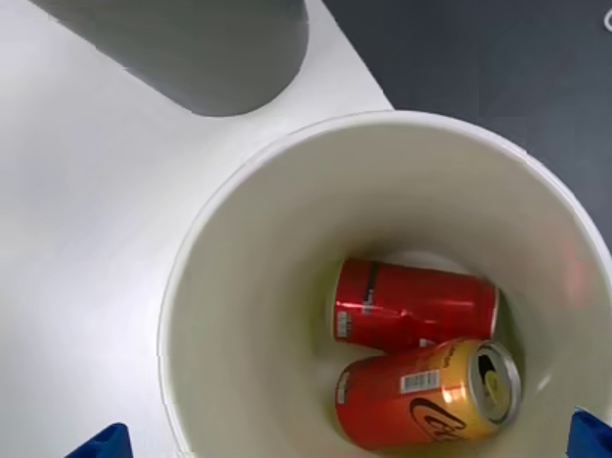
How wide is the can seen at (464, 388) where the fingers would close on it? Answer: ~5.9 centimeters.
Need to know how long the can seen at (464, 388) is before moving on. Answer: ~13.2 centimeters.
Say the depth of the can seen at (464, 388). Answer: ~35.1 centimeters.
